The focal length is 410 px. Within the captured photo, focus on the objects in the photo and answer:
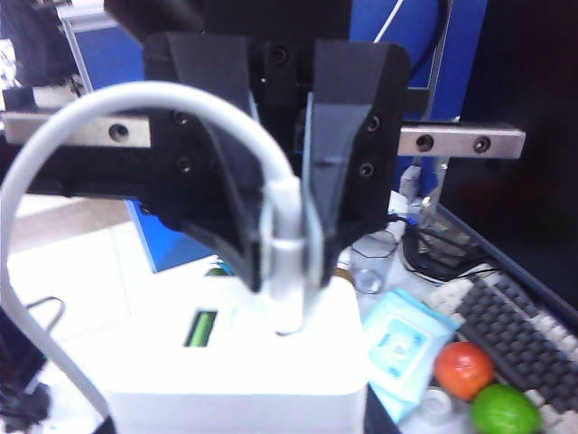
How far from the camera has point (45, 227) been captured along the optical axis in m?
2.187

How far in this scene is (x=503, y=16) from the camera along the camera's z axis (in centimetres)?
43.9

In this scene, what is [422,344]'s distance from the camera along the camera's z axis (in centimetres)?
61.0

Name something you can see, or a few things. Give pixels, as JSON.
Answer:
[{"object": "cable plug", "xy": [287, 272]}]

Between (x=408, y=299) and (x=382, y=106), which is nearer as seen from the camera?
(x=382, y=106)

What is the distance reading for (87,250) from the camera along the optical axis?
202.0cm

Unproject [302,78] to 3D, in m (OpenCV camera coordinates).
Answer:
(0.003, -0.046, 0.139)

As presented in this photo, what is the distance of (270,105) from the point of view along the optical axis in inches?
5.46

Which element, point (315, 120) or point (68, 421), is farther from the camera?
point (68, 421)

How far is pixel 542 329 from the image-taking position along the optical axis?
621mm

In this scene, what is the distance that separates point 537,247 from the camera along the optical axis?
1.639ft

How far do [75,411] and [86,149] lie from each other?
1.909 ft

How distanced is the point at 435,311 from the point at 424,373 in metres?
0.118

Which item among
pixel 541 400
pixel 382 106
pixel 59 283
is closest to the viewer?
pixel 382 106

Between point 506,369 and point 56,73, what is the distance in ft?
9.496

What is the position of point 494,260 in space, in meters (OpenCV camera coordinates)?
(0.347, 0.079, 0.714)

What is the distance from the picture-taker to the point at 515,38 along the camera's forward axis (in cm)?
43.4

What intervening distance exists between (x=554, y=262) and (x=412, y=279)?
0.300 meters
